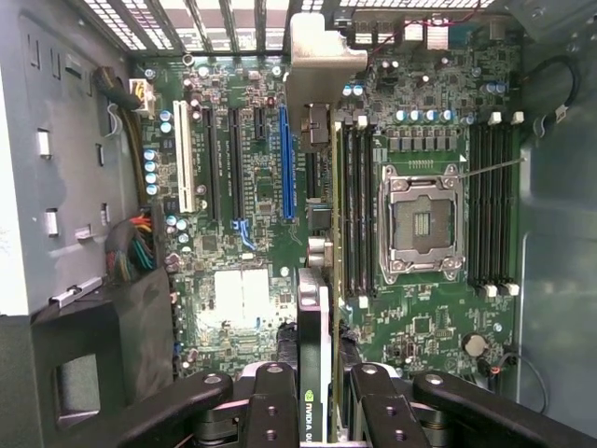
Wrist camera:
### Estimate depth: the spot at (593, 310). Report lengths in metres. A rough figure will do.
0.26

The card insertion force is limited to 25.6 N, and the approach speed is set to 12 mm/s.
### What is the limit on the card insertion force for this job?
The card insertion force is limited to 25.6 N.

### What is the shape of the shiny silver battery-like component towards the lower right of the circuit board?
Round and flat.

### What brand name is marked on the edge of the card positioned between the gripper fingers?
The edge of the card bears the brand name NVIDIA.

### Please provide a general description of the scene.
The photo looks down into an open computer case containing a large green circuit board with memory slots, expansion slots and a metal-framed socket. A black gripper extends from the bottom edge, with an upright card between its fingers. Grey metal walls and several cables are visible along the sides.

